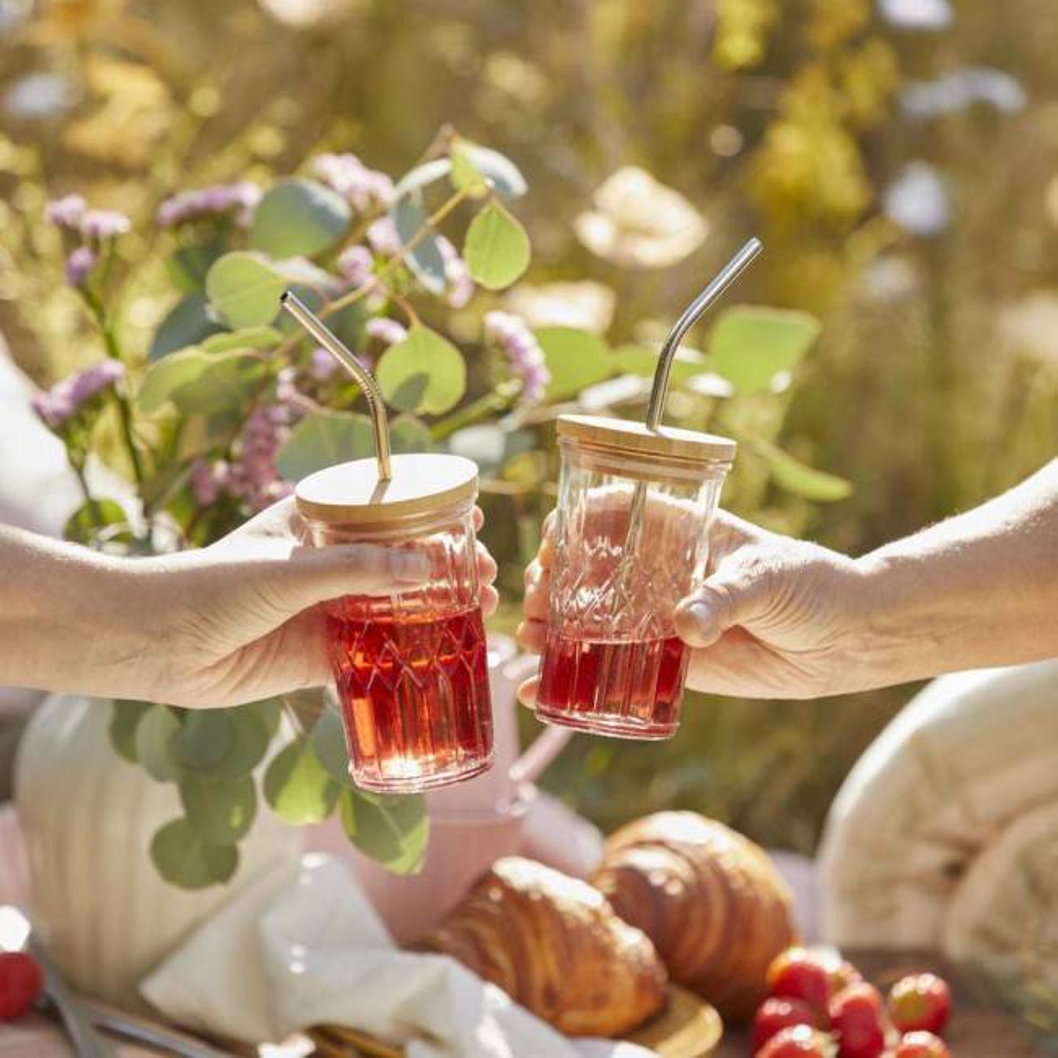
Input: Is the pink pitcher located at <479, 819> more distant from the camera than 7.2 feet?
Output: no
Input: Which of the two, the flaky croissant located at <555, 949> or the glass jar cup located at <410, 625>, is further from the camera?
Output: The flaky croissant is further.
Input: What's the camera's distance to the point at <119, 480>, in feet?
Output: It's 5.6 feet away.
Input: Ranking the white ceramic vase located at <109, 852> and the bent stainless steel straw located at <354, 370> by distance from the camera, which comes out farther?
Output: The white ceramic vase sits farther back.
